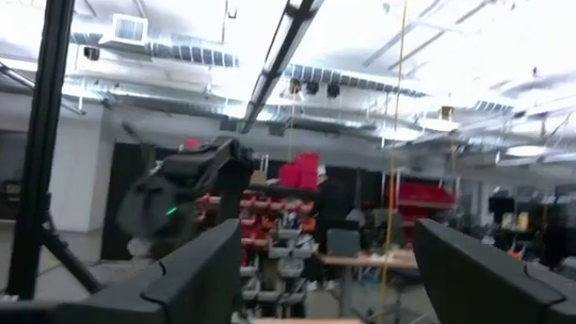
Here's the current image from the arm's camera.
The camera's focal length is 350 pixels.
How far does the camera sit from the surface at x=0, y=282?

about 3.09 metres

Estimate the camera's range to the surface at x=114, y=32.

about 3.53 metres

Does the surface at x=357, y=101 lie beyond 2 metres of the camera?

yes

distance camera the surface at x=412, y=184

about 5.03 metres

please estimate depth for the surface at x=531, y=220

about 4.80 metres

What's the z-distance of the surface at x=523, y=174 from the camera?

about 5.09 metres

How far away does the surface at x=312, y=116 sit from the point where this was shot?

about 4.96 metres

